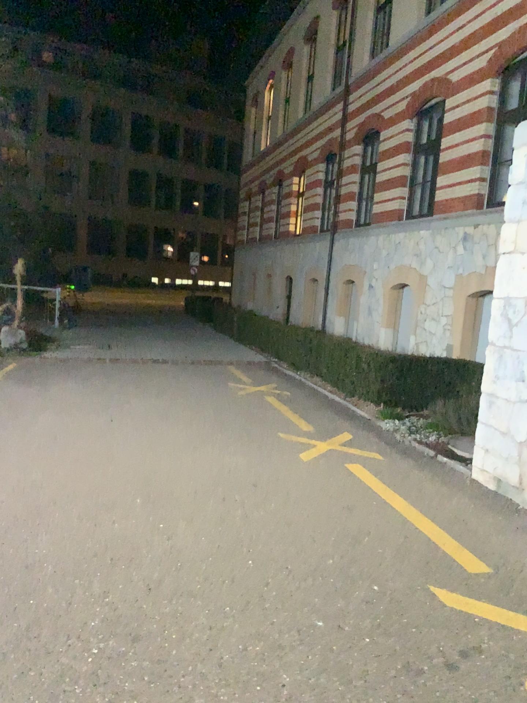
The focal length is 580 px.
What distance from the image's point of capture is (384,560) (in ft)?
11.3

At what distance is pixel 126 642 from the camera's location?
255 cm

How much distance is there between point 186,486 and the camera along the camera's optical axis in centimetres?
455

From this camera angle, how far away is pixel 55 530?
11.9 feet

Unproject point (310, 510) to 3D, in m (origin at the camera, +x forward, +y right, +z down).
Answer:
(4.18, 0.34, 1.19)

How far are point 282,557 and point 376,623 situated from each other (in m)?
0.77

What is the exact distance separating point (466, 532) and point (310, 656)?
1.81 metres

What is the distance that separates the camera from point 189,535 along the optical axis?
3646mm

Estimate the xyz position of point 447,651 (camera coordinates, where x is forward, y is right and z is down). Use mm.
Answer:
(2584, 818, 1357)

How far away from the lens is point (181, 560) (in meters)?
3.31

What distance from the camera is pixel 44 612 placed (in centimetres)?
273

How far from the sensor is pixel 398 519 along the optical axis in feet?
13.4

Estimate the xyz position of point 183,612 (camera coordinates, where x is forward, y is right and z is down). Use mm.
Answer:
(2799, -376, 1286)

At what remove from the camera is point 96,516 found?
385cm
